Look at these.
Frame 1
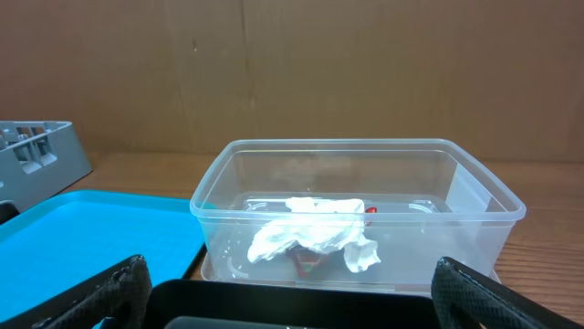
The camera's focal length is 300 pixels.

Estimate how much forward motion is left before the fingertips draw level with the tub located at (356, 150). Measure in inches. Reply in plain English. Approx. 12.9 in.
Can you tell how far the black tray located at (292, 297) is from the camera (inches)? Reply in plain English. Depth: 10.6 in.
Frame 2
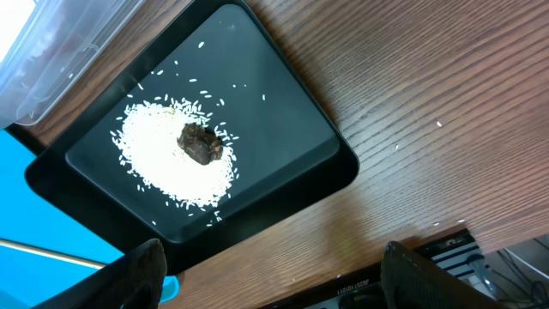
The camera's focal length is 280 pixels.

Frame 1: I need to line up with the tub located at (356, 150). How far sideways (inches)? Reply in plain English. Just about 3.7 in to the right.
